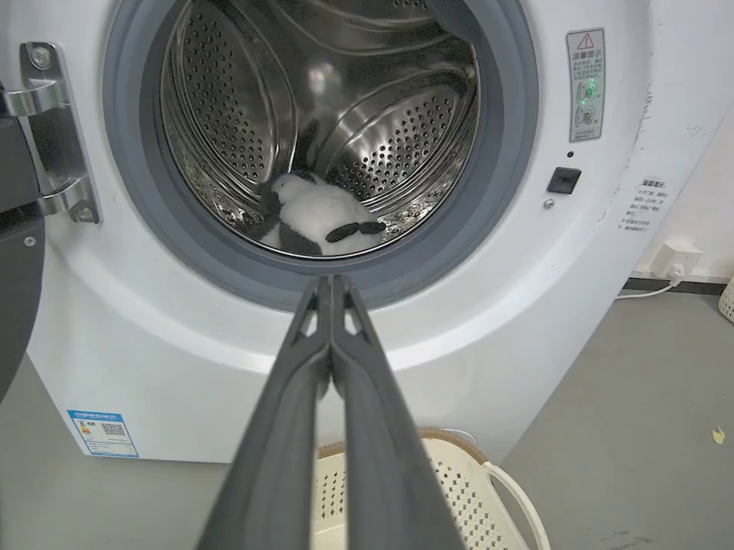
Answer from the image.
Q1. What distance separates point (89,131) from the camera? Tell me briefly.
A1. The estimated depth of point (89,131) from the camera is 269 mm.

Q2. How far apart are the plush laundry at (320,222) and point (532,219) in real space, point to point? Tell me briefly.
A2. The vector from the plush laundry at (320,222) to point (532,219) has a length of 274 mm.

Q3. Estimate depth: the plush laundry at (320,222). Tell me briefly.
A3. In camera coordinates, the plush laundry at (320,222) has a depth of 516 mm.

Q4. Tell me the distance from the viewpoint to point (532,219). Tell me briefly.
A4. Point (532,219) appears at a camera distance of 349 mm.

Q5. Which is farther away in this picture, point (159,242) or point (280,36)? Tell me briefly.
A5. Of the two, point (159,242) and point (280,36), the farther is point (280,36).

